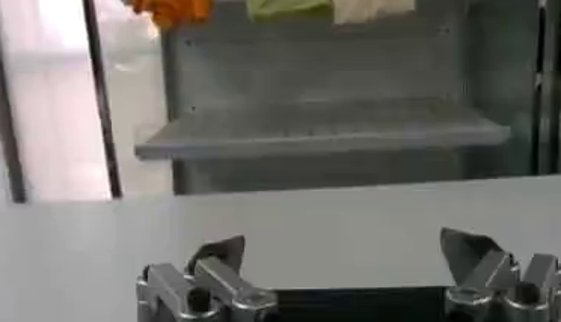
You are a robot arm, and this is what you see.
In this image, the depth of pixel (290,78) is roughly 1.53 m.
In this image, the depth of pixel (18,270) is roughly 0.51 m.
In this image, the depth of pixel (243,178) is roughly 1.60 m.
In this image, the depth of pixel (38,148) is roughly 1.93 m.
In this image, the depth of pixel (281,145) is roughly 1.18 m.
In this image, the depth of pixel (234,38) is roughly 1.52 m.
